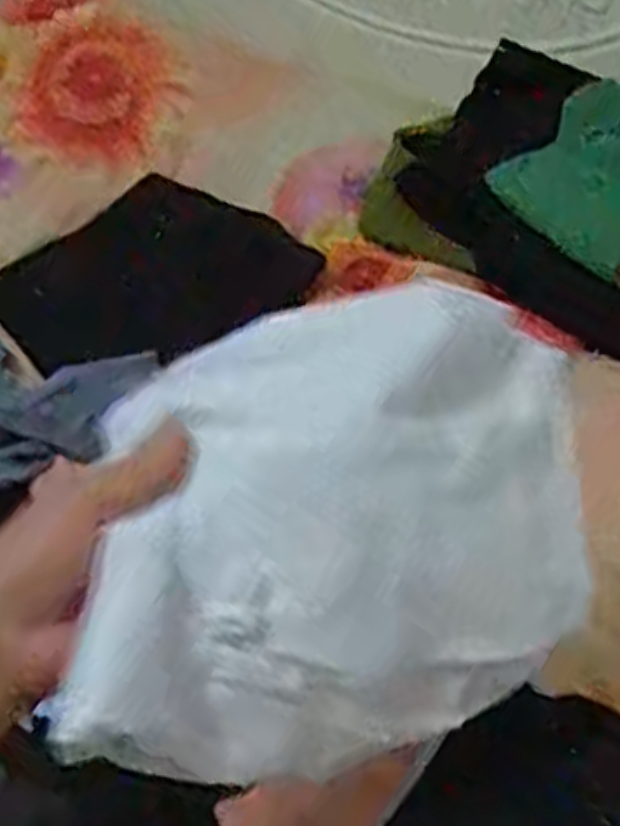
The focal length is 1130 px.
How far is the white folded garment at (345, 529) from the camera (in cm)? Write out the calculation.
Edges: (91, 569), (589, 569)
Physical size ~ 21.7 cm
Size in pixels = 589 - 91 = 498 px
Depth = focal length * physical size / size in pixels = 1130 * 21.7 / 498 = 49.2 cm
